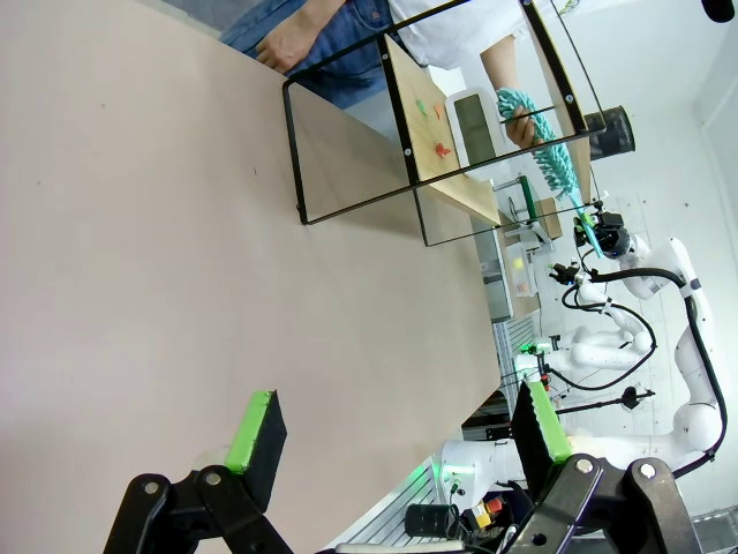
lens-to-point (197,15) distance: 69.3 inches.
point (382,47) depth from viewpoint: 17.4 inches.
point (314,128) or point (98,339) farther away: Point (314,128).
